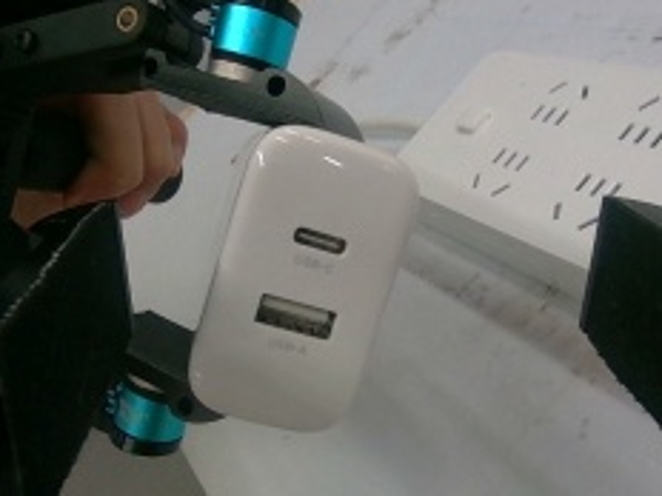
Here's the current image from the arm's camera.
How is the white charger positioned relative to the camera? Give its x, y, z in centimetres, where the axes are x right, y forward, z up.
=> (0.3, 9.4, 1.1)
